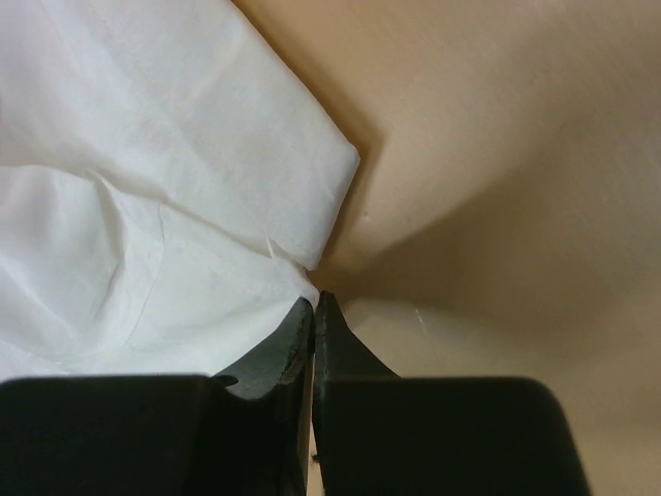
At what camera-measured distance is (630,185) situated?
10.1 centimetres

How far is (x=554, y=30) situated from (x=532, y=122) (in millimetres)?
21

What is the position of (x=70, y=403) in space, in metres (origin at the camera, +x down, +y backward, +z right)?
(0.012, -0.033, -0.021)

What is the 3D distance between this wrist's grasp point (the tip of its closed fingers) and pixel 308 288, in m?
0.009

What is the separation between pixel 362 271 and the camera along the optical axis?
15.1 cm

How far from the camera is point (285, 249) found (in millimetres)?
152

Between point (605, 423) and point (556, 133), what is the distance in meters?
0.094

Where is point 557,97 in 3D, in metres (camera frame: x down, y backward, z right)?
(-0.039, -0.102, 0.057)

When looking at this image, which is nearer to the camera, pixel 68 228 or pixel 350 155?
pixel 350 155

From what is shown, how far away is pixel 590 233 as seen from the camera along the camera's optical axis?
0.110 metres

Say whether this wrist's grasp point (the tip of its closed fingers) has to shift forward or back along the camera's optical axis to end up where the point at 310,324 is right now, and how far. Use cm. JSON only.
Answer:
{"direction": "back", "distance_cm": 3.6}

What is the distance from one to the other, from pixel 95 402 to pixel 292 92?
4.65 inches

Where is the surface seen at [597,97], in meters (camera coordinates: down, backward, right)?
(-0.037, -0.098, 0.064)

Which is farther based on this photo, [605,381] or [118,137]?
[118,137]

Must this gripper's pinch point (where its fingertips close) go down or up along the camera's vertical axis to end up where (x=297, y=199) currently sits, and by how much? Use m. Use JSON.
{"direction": "up", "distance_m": 0.037}

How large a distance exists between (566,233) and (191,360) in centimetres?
18.1

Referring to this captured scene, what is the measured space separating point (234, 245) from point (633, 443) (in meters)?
0.152

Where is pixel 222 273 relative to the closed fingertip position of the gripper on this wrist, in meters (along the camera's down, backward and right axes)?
(-0.010, -0.022, -0.041)

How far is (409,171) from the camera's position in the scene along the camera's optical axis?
12.8 centimetres

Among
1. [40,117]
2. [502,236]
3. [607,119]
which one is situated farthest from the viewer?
[40,117]

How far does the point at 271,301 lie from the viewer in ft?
0.540

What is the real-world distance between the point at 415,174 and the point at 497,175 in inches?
0.95

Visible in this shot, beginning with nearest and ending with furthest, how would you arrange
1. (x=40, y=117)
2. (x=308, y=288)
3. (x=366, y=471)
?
(x=366, y=471)
(x=308, y=288)
(x=40, y=117)

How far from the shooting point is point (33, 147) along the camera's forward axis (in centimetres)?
20.9

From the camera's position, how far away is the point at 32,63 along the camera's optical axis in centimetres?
18.8

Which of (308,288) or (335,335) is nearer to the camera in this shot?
(335,335)

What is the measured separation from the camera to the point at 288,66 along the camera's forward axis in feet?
0.437
